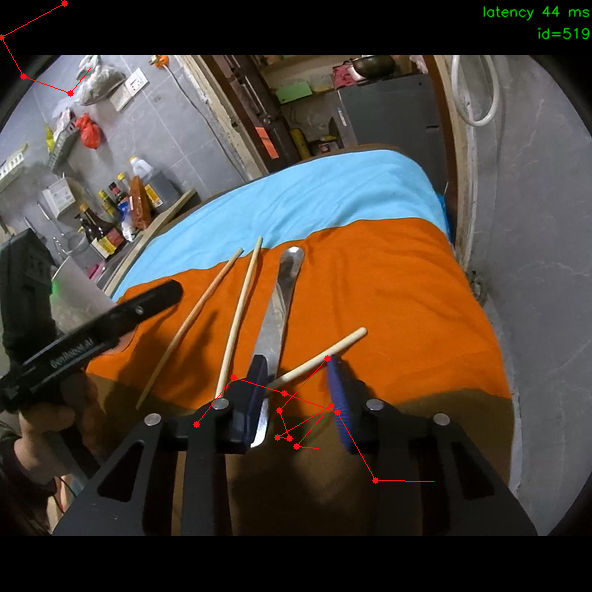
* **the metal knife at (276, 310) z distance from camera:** 164 mm.
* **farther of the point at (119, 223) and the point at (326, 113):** The point at (326, 113).
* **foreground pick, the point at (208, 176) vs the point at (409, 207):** The point at (409, 207).
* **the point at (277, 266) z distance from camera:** 196 mm.
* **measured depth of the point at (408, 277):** 137 mm.
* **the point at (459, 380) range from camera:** 86 mm.
